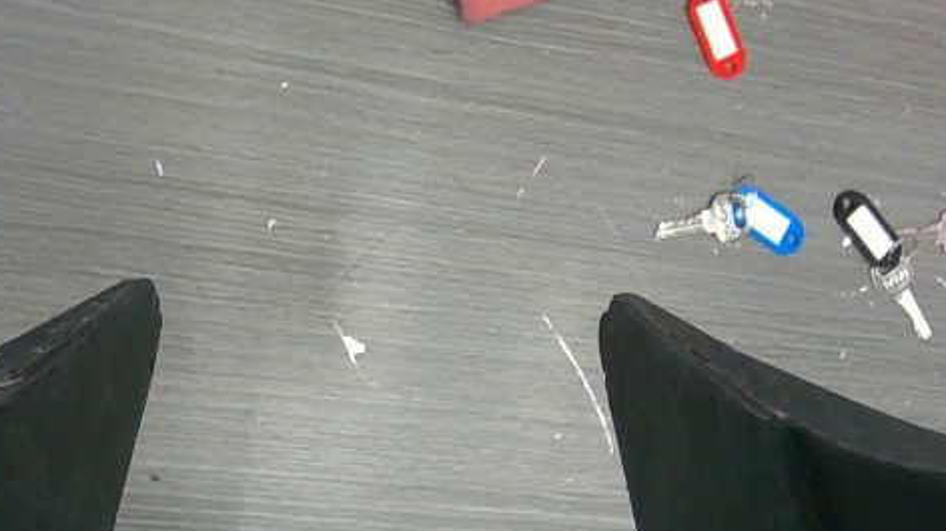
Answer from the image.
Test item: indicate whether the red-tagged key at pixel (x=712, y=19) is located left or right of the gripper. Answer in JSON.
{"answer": "right"}
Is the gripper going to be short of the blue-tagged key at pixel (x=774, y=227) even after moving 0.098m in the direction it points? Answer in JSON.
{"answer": true}
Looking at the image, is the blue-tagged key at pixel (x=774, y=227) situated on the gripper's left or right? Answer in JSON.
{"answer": "right"}
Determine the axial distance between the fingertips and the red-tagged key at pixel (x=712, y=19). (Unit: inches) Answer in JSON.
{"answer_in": 10.2}
